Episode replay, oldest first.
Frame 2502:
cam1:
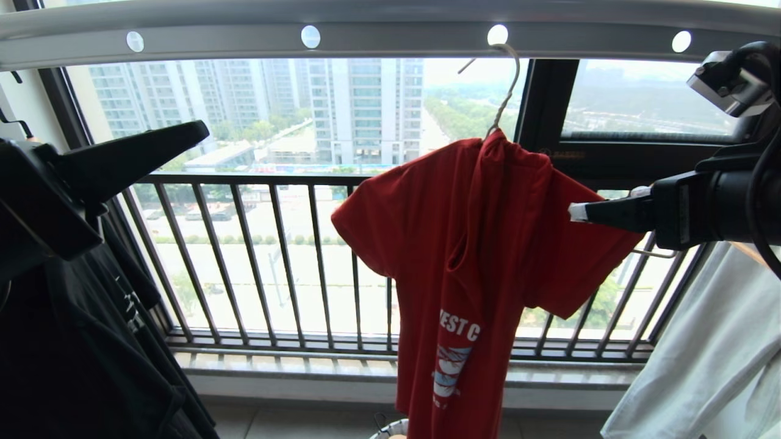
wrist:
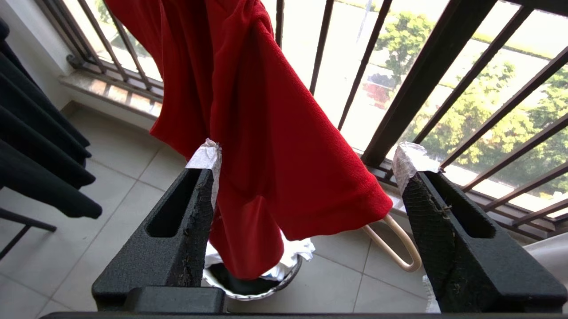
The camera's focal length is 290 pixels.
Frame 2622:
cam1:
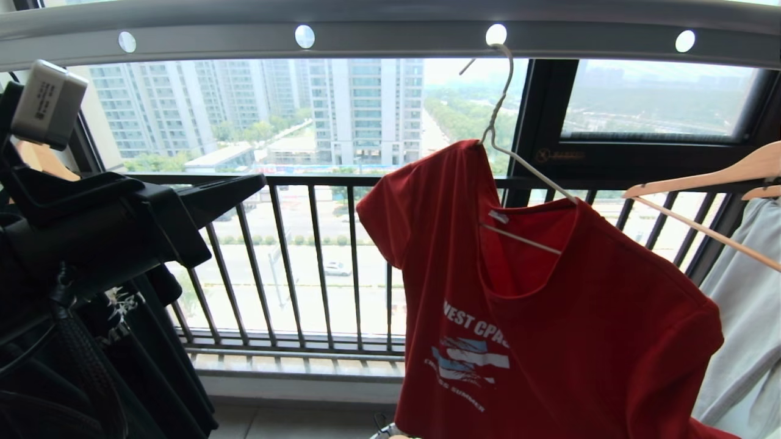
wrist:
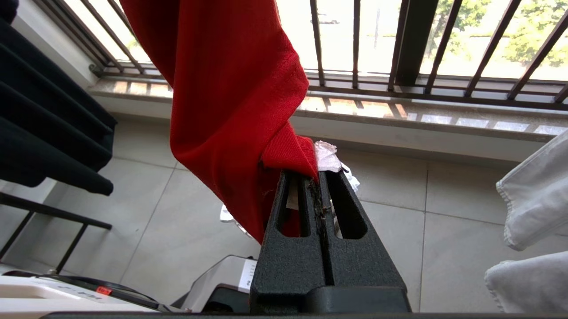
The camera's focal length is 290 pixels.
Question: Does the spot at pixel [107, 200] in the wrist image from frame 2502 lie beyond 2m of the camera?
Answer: no

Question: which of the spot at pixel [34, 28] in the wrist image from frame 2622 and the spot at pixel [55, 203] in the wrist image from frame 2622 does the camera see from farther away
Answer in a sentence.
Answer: It would be the spot at pixel [55, 203] in the wrist image from frame 2622.

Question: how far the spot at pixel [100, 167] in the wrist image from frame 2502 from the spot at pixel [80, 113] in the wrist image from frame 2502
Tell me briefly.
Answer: Best guess: 0.40m.

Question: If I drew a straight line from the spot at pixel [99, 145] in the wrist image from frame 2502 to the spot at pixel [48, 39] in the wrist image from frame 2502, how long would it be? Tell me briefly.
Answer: approx 0.54m

